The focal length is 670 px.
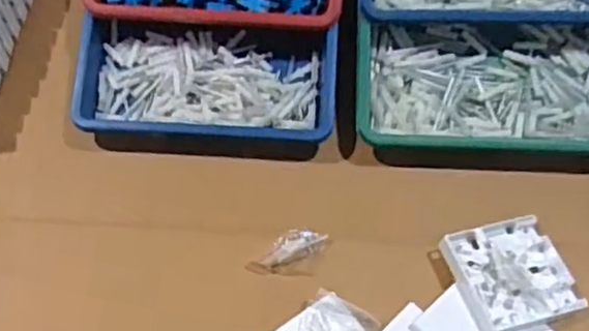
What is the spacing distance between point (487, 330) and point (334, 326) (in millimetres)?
115

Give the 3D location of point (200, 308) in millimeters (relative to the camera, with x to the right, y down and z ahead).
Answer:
(-83, 126, 574)

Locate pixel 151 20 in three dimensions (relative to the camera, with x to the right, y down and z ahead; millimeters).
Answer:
(-135, -137, 625)

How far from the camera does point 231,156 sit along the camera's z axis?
2.040 feet

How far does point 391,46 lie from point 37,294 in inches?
15.41

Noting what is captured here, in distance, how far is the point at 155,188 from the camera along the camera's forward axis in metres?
0.605

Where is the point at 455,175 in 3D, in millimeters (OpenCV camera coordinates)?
(144, 10, 618)

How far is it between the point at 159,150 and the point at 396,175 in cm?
22.0

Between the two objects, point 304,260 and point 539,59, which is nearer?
point 304,260

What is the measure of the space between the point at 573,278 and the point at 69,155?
0.447m

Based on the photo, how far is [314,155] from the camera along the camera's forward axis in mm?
621

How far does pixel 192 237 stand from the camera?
1.965ft

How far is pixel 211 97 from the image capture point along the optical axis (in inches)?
24.42

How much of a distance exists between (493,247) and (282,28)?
0.268 metres

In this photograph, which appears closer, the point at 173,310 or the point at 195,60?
the point at 173,310

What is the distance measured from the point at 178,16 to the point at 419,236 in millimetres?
301

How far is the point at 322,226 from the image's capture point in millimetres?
613

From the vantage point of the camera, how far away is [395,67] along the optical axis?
63.6cm

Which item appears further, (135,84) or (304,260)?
(135,84)

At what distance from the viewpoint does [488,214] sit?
0.609 m

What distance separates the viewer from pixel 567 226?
594 mm
